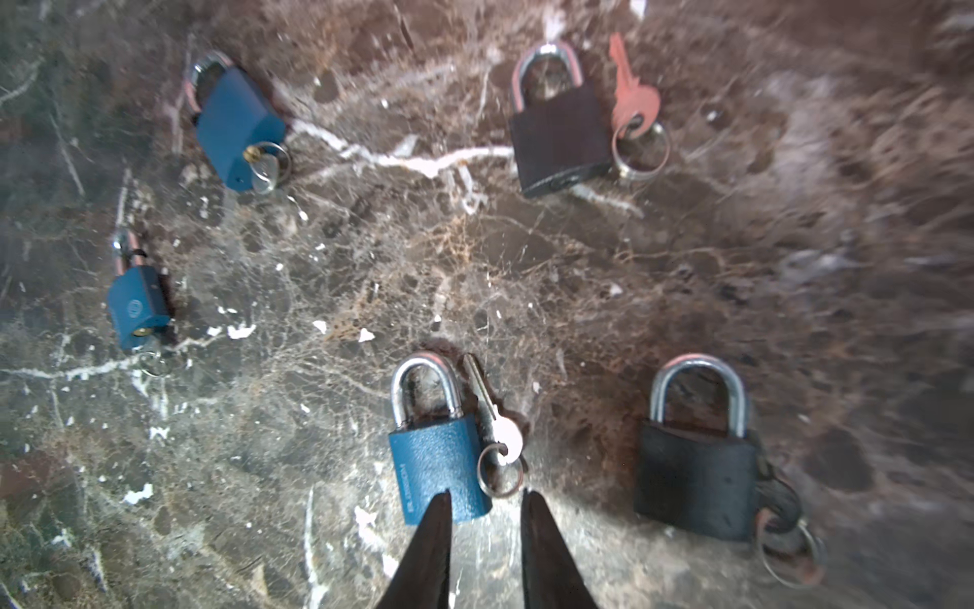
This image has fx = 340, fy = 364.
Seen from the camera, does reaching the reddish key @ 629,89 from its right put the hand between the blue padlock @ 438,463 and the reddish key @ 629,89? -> no
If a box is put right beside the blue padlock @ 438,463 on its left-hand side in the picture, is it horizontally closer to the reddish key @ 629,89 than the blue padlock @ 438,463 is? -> no
